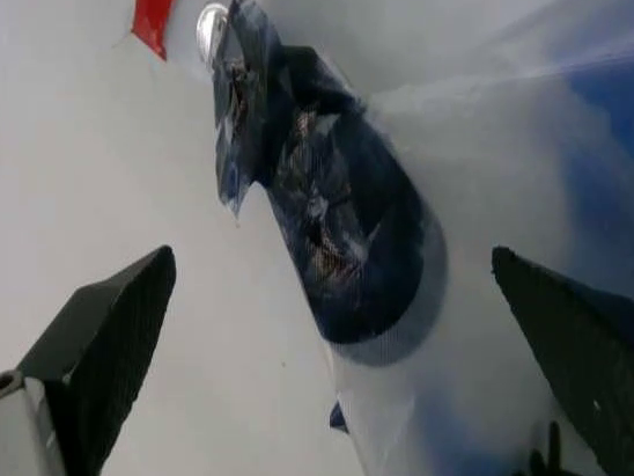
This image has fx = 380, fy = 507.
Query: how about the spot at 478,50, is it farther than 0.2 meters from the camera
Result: No
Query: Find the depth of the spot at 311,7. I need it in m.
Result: Roughly 0.158 meters
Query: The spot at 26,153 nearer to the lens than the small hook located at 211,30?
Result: No
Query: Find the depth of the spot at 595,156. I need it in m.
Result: Roughly 0.119 meters
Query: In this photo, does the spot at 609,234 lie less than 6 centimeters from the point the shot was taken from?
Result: No
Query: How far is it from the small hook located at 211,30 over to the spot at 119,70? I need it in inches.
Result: Roughly 3.2 inches
